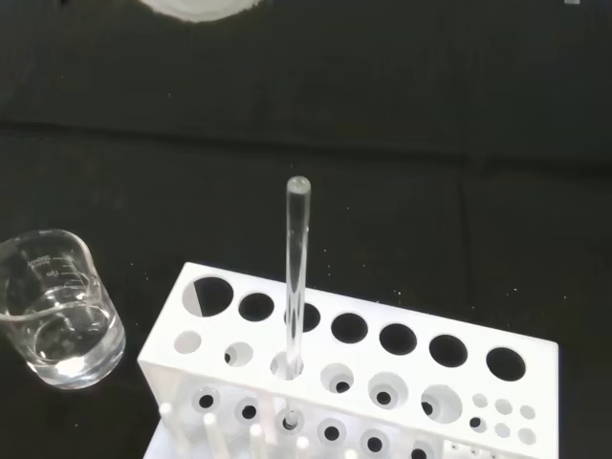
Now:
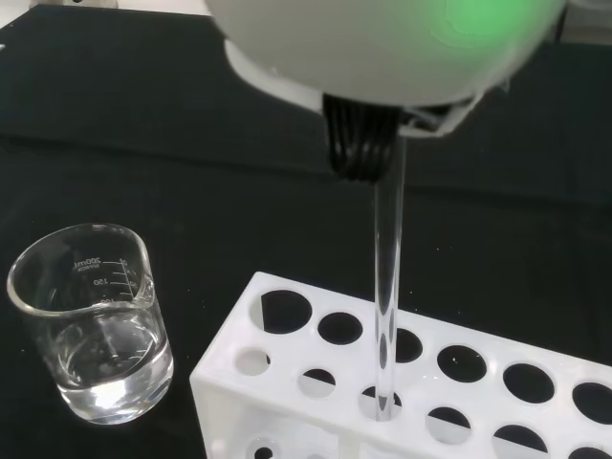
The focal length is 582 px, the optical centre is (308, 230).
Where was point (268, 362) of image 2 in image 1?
[199, 341]
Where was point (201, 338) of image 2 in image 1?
[146, 308]
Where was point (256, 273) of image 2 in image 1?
[186, 264]
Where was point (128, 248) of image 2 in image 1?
[73, 247]
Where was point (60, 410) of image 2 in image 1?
[30, 378]
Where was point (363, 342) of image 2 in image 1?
[275, 318]
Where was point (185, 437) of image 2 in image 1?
[140, 393]
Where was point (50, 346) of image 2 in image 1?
[18, 338]
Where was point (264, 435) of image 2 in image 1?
[205, 386]
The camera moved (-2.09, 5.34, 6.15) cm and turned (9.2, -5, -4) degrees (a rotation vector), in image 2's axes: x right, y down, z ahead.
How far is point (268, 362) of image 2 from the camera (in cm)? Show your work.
Match in image 1: (199, 341)
Lens distortion: small
Corrected for the turn = (199, 341) rotated by (-9.2, 5, 4) degrees = (236, 433)
Parallax in y = 433 - 362 = 71 px
Pixels from centre = 433 - 230 = 203 px
Depth = (focal length · move down - pixels from centre · move ahead) / parallax = (582 · 5.34 - 203 · 6.15) / 71 = (3107.88 - 1248.45) / 71 = 1859.43 / 71 = 26.2 cm
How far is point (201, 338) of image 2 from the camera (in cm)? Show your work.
Match in image 1: (146, 308)
Lens distortion: small
Corrected for the turn = (146, 308) rotated by (-9.2, 5, 4) degrees = (187, 393)
Parallax in y = 393 - 338 = 55 px
Pixels from centre = 393 - 230 = 163 px
Depth = (focal length · move down - pixels from centre · move ahead) / parallax = (582 · 5.34 - 163 · 6.15) / 55 = (3107.88 - 1002.45) / 55 = 2105.43 / 55 = 38.3 cm
